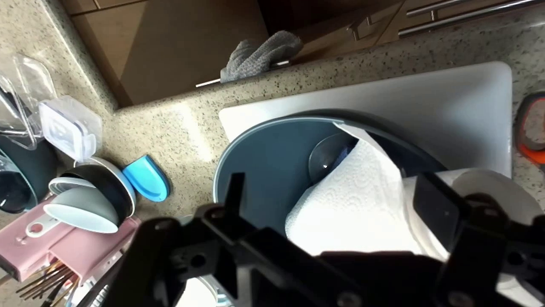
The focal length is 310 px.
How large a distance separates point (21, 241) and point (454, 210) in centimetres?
83.9

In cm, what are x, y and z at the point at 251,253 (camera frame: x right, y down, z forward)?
(-0.6, 2.8, 8.8)

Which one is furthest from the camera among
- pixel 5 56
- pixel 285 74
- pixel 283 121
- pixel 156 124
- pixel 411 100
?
pixel 5 56

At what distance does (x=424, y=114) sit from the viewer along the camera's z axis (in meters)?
0.351

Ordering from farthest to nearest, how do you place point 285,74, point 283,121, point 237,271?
point 285,74, point 283,121, point 237,271

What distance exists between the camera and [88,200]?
642 mm

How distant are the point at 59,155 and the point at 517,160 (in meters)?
0.933

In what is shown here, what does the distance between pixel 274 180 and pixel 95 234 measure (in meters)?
0.566

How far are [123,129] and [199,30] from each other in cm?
39.6

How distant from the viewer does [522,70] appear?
0.295 metres

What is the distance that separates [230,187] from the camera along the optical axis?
138 millimetres

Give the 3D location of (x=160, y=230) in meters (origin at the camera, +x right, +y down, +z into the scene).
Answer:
(-0.038, 0.025, 0.103)

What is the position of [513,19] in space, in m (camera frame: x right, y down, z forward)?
(0.216, -0.122, 0.283)

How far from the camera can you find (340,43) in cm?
61.6

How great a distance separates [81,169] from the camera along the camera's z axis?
664 millimetres

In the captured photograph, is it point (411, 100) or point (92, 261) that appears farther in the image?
point (92, 261)

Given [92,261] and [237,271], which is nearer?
[237,271]

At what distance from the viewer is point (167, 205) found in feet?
2.312

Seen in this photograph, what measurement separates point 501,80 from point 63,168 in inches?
36.91

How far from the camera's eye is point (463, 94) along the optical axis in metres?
0.323

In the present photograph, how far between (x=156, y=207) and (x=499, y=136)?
0.665 m

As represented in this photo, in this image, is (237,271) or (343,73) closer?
(237,271)

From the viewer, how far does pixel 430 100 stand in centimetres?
34.1
